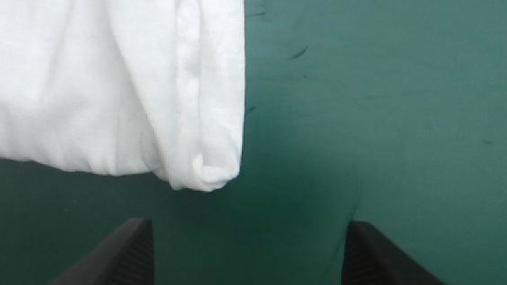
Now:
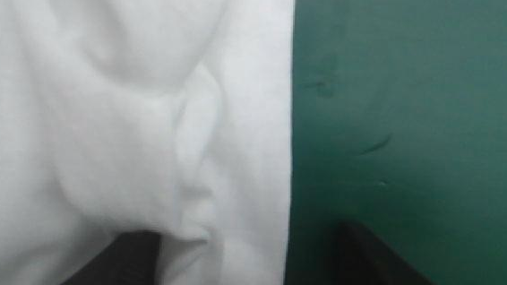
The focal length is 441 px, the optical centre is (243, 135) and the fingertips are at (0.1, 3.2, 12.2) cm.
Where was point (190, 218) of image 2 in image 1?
[184, 86]
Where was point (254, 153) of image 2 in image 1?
[222, 50]
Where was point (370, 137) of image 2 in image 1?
[295, 47]
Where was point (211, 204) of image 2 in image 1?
[197, 83]
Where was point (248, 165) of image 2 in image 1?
[218, 58]
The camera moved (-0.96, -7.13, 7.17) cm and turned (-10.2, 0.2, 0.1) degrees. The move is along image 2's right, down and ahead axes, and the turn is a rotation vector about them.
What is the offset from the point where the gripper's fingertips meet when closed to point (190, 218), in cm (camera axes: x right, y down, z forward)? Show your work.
Match in image 1: (184, 86)
Lens distortion: small
Corrected for the turn = (184, 86) rotated by (10.2, -0.2, -0.1) degrees = (180, 4)
Parallax in y = 4 − 218 = -214 px
Pixels from centre = 4 − 135 = -131 px
Depth = (focal length × move down − pixels from centre × move ahead) / parallax = (441 × (-7.13) − (-131) × 7.17) / (-214) = (-3144.33 − (-939.27)) / (-214) = -2205.06 / (-214) = 10.3 cm
Right of the camera = (x − centre x) × depth / focal length = (190 − 243) × 10.3 / 441 = -1.2 cm
Down from the camera = (y − centre y) × depth / focal length = (218 − 135) × 10.3 / 441 = 1.9 cm
From the fingertips = (right, down, depth) − fingertips = (-1.2, 1.9, 10.3) − (0.1, 3.2, 12.2) = (-1.3, -1.3, -1.9) cm
Between the fingers? no
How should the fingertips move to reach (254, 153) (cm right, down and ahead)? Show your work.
Match in image 1: (222, 50)
Lens distortion: small
Corrected for the turn = (222, 50) rotated by (10.2, -0.2, -0.1) degrees = (219, -35)
Parallax in y = -35 − 153 = -188 px
Pixels from centre = -35 − 135 = -170 px
Depth = (focal length × move down − pixels from centre × move ahead) / parallax = (441 × (-7.13) − (-170) × 7.17) / (-188) = (-3144.33 − (-1218.9)) / (-188) = -1925.43 / (-188) = 10.2 cm
Right of the camera = (x − centre x) × depth / focal length = (254 − 243) × 10.2 / 441 = 0.3 cm
Down from the camera = (y − centre y) × depth / focal length = (153 − 135) × 10.2 / 441 = 0.4 cm
From the fingertips = (right, down, depth) − fingertips = (0.3, 0.4, 10.2) − (0.1, 3.2, 12.2) = (0.2, -2.8, -2.0) cm
Between the fingers? no
